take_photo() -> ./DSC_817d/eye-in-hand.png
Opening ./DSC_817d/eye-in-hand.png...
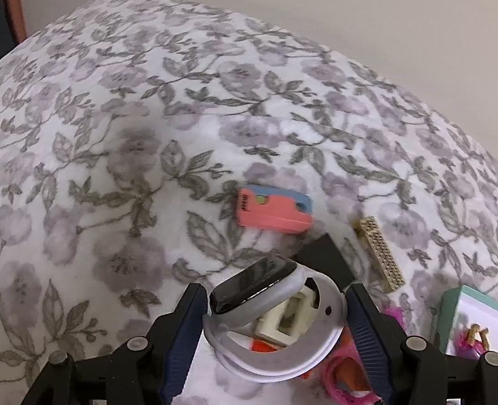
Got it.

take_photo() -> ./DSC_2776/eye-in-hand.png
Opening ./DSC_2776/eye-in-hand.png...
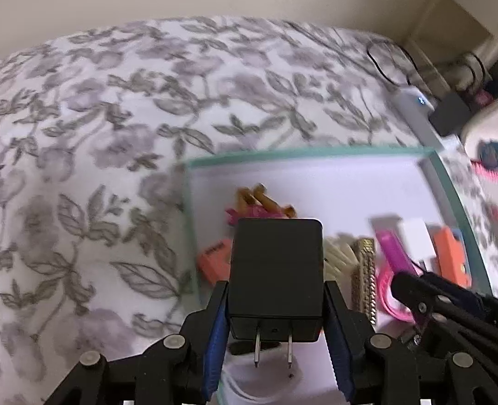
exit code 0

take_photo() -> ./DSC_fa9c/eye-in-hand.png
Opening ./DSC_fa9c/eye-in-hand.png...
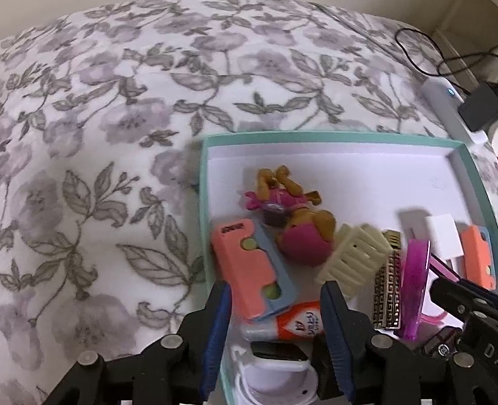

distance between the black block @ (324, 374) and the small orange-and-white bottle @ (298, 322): 4.1 cm
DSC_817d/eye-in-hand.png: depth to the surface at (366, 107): 38.6 cm
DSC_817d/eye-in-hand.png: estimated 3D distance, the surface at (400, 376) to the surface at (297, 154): 28.3 cm
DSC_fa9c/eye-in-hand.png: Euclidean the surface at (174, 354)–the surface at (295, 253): 12.9 cm
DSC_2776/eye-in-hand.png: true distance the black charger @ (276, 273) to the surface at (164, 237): 15.3 cm
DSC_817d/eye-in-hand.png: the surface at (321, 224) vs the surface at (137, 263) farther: the surface at (321, 224)
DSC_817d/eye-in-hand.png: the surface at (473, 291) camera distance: 23.1 cm
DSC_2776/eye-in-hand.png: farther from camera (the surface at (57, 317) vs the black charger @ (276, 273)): the surface at (57, 317)
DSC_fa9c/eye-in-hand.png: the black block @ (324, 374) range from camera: 15.4 cm
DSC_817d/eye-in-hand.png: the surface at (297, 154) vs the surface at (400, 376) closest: the surface at (400, 376)
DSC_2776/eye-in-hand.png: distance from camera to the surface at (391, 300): 22.8 cm
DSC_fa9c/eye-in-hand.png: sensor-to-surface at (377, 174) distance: 25.8 cm
